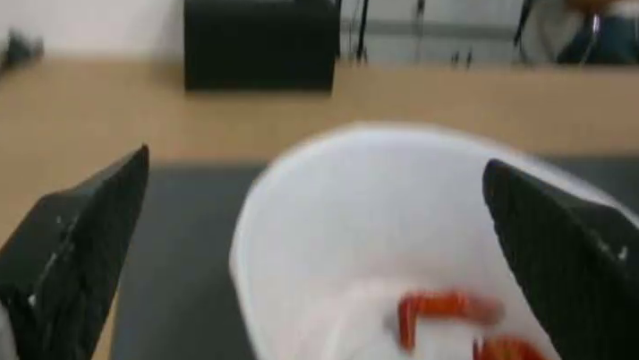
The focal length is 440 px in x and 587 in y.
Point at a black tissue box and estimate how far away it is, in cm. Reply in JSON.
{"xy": [246, 41], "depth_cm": 56.2}
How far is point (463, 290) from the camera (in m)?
0.293
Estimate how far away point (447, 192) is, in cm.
29.5
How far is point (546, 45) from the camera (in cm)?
204.9
